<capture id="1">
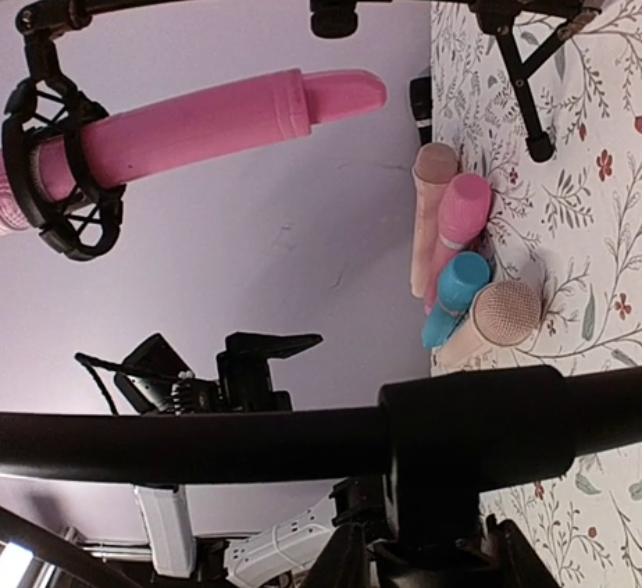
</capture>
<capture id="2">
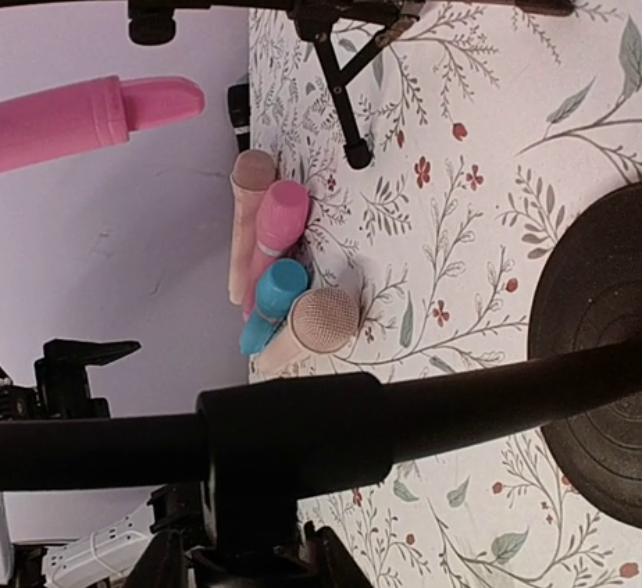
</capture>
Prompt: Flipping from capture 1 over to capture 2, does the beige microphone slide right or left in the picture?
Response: left

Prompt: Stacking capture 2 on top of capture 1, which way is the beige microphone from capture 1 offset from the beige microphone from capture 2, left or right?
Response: right

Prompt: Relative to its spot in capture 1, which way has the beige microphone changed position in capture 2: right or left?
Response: left

